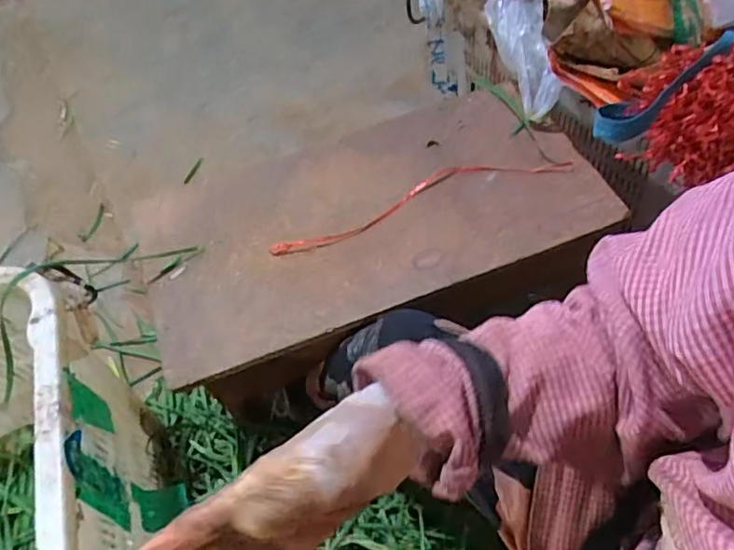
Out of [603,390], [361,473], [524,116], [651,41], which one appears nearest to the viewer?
[361,473]

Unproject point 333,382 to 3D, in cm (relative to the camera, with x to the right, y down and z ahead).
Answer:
(-3.8, 12.5, 67.4)

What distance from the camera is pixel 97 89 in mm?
1315

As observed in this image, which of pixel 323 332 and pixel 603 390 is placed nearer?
pixel 603 390

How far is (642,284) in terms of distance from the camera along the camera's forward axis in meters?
0.33

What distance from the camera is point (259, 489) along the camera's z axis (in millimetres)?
287

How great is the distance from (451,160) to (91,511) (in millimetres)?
576

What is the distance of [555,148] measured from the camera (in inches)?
30.08

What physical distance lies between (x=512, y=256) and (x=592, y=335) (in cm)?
35.0

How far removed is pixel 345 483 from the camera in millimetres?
273

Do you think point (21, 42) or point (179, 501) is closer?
point (179, 501)

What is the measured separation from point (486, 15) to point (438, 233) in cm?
37.2

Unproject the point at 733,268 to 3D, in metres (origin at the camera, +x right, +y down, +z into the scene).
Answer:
(0.163, -0.003, 0.247)

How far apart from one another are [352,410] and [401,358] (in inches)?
1.67

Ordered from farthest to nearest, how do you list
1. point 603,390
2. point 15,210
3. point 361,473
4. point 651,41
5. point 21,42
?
point 21,42 → point 15,210 → point 651,41 → point 603,390 → point 361,473

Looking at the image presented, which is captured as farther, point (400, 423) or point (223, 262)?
point (223, 262)

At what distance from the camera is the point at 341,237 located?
0.72 m

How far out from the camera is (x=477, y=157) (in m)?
0.78

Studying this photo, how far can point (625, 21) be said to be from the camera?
621mm

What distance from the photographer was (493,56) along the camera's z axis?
0.93 meters

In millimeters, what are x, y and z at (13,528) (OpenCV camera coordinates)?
(-425, 306, 732)

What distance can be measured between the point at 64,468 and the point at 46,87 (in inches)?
44.15

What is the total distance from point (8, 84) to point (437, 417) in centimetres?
145.2
